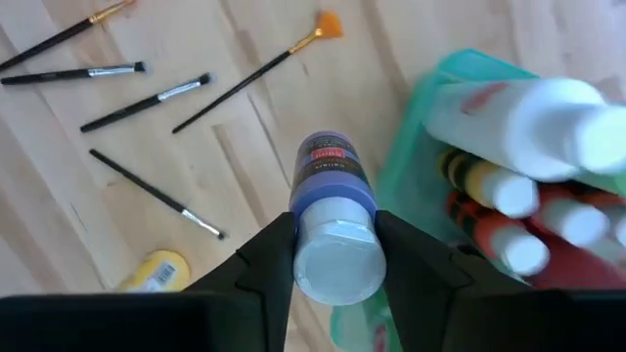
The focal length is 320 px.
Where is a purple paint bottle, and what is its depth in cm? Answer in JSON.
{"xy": [339, 264], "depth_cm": 8.7}
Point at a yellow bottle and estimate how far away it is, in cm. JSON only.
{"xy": [161, 275], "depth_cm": 28.6}
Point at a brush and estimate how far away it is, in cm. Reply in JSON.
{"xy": [329, 29], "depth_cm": 26.8}
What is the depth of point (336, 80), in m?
0.279
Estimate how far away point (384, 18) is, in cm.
26.6
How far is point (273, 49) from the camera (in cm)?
27.4
